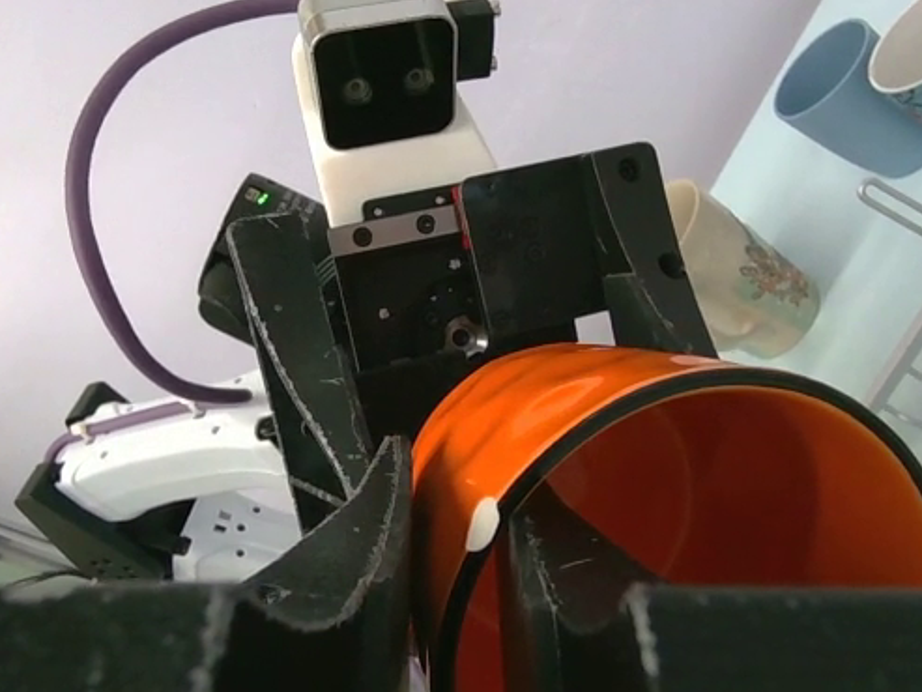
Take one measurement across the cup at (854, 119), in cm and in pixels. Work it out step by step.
Physical size ~ 11.5 cm
Opposite edges: (808, 46), (892, 177)
Size in pixels = sqrt((892 - 808)**2 + (177 - 46)**2) = 156 px
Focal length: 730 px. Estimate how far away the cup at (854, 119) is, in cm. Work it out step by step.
Depth = focal length * physical size / size in pixels = 730 * 11.5 / 156 = 53.8 cm
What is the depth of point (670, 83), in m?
0.812
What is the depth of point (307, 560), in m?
0.085
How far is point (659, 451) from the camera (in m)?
0.171
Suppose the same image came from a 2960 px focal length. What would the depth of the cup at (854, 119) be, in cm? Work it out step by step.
Depth = focal length * physical size / size in pixels = 2960 * 11.5 / 156 = 218.2 cm
